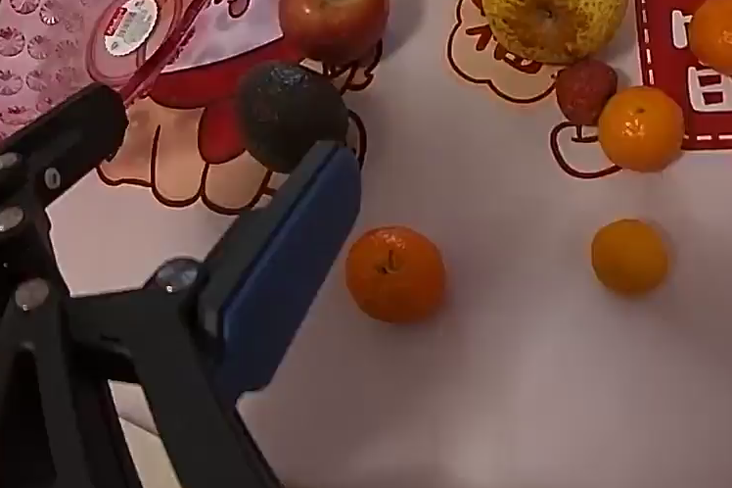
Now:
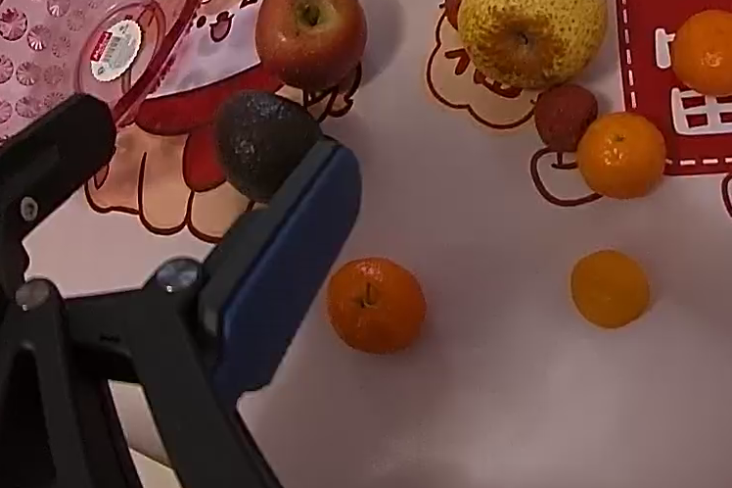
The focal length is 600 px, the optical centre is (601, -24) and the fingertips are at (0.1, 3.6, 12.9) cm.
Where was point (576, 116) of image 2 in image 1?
[597, 90]
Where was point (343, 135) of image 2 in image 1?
[363, 110]
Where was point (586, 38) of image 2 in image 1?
[609, 14]
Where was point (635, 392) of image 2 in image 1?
[651, 365]
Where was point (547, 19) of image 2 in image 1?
out of view
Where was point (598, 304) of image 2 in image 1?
[617, 272]
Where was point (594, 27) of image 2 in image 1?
[616, 4]
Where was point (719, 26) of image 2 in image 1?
out of view
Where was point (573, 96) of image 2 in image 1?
[594, 71]
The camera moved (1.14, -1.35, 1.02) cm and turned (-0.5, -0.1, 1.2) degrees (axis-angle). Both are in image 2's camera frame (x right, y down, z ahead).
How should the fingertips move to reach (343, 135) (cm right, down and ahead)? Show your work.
In image 1: (363, 110)
Lens distortion: too large to triangulate
Estimated depth ≈ 29.7 cm
Right of the camera ≈ -14.1 cm
Down from the camera ≈ 8.7 cm
From the fingertips = (right, down, depth) − fingertips = (-14.1, 8.7, 29.7) − (0.1, 3.6, 12.9) = (-14.2, 5.1, 16.8) cm
Between the fingers? no
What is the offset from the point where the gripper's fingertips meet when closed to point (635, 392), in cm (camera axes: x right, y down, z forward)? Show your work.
In image 1: (651, 365)
Lens distortion: too large to triangulate
Estimated depth ≈ 21.4 cm
Right of the camera ≈ 1.5 cm
Down from the camera ≈ 18.0 cm
From the fingertips = (right, down, depth) − fingertips = (1.5, 18.0, 21.4) − (0.1, 3.6, 12.9) = (1.4, 14.4, 8.5) cm
Between the fingers? no
